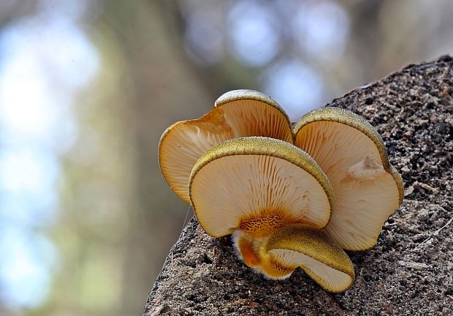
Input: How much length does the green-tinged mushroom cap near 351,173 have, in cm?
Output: 5.0 cm
